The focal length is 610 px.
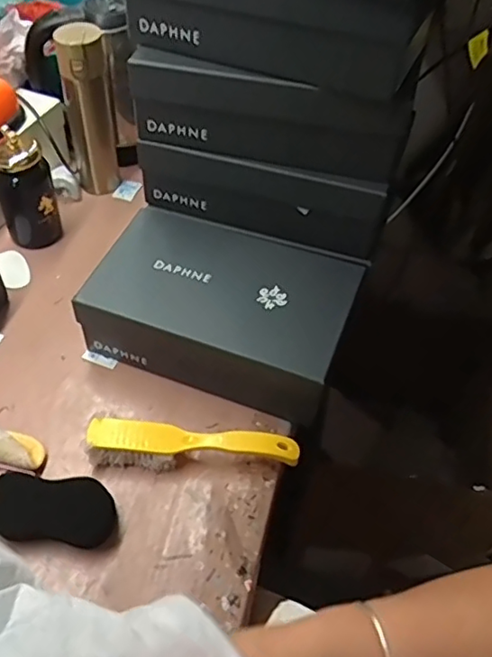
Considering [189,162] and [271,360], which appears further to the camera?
[189,162]

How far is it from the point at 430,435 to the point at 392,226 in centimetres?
50.4

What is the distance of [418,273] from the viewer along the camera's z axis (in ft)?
3.679

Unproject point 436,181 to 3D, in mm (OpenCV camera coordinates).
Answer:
(281, -217, 946)

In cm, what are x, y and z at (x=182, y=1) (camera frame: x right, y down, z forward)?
(-6.5, -32.5, 61.6)

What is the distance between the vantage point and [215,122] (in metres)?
0.686

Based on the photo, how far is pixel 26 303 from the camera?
2.642 ft

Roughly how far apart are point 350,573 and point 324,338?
73.9cm

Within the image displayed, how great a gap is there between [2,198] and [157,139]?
0.263 metres

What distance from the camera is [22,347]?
0.757 meters

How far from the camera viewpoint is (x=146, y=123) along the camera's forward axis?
0.702 meters

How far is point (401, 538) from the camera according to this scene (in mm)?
1115

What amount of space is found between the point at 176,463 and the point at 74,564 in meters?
0.151

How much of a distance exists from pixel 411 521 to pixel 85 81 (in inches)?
34.58

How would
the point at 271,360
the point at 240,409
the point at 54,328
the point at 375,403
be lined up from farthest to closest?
the point at 375,403 > the point at 54,328 > the point at 240,409 > the point at 271,360

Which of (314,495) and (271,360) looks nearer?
(271,360)

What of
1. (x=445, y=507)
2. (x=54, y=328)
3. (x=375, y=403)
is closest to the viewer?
(x=54, y=328)

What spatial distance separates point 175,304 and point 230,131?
0.663 feet

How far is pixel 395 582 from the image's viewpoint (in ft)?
3.935

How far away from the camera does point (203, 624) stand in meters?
0.320

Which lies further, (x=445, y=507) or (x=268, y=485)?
(x=445, y=507)

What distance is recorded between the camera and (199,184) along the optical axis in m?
0.744

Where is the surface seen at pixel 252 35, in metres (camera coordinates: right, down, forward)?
(0.005, -0.287, 0.614)
